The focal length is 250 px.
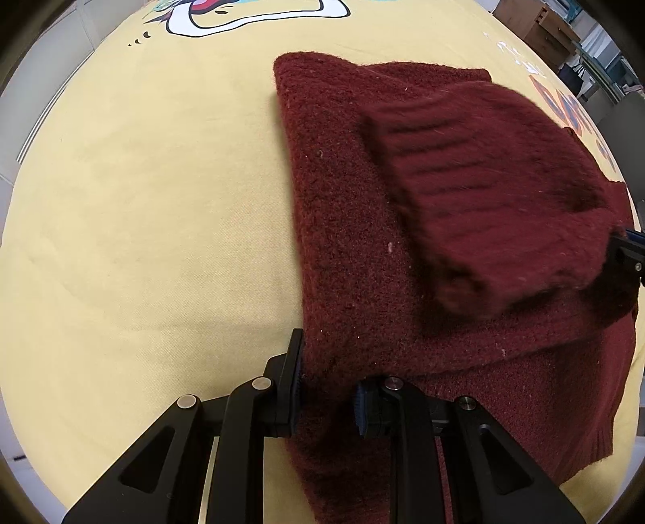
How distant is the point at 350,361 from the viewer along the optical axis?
8.5 cm

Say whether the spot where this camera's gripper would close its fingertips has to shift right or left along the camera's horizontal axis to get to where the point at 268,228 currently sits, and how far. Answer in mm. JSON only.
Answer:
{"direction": "left", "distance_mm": 24}

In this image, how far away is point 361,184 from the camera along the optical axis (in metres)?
0.097

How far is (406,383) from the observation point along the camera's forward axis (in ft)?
0.242

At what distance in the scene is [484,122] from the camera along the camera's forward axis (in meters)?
0.108

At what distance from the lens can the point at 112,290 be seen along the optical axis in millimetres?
96

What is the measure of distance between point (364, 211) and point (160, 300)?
100 mm

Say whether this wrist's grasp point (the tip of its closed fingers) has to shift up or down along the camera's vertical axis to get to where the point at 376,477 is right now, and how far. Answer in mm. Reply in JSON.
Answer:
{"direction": "down", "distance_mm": 58}

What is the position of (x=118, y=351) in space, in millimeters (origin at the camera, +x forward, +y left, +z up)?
(92, 107, -41)

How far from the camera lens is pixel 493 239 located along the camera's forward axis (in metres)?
0.095

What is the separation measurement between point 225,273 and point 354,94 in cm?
11.2

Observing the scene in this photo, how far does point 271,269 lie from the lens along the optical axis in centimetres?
10.6

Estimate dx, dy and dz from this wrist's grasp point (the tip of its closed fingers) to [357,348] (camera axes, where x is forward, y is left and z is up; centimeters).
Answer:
(-4.5, -1.3, 0.7)

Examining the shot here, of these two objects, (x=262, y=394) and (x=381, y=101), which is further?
(x=381, y=101)

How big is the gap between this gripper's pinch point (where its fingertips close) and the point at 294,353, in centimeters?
4.9

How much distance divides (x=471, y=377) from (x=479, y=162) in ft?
0.359

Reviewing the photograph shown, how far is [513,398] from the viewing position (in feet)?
0.295

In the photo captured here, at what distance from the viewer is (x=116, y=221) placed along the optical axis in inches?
4.01

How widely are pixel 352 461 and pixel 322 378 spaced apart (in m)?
0.044

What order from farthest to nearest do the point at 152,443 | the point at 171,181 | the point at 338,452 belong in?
the point at 171,181, the point at 338,452, the point at 152,443

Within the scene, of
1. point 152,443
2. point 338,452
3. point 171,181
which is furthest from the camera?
point 171,181

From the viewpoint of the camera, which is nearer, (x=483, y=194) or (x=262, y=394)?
(x=262, y=394)

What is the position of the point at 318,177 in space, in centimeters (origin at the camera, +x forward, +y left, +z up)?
(9.5, 0.2, 3.8)

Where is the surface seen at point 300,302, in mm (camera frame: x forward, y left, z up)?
(104, 10, -13)

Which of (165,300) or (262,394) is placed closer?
(262,394)

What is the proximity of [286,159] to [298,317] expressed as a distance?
0.077 metres

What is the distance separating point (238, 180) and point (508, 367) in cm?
16.5
